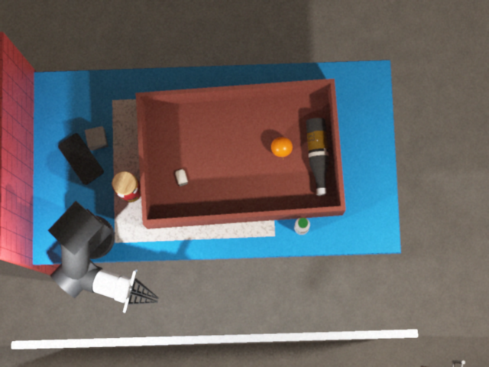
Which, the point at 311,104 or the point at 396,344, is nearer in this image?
the point at 311,104

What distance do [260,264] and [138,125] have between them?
113.2cm

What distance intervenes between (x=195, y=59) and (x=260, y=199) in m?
1.185

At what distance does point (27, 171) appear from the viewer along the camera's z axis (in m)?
2.996

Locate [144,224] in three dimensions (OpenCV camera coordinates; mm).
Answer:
(-294, 120, 2923)

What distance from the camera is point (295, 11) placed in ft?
13.393

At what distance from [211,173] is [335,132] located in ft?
1.337

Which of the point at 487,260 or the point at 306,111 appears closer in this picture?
the point at 306,111

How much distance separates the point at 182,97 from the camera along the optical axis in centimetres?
302.7

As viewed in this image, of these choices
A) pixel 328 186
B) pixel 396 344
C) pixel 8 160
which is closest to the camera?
pixel 8 160

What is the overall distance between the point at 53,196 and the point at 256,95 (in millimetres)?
702

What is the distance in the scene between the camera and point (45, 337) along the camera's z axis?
3.889m

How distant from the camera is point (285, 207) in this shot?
3.039 metres

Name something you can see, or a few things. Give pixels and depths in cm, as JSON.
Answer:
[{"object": "bottle", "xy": [318, 151], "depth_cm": 300.4}, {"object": "block", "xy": [96, 138], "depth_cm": 303.4}]

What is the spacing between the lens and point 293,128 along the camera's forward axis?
3.079m

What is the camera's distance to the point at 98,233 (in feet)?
9.457

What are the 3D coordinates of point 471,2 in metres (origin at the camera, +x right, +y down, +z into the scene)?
(0.930, -0.742, 4.072)

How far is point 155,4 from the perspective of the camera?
4.100 meters
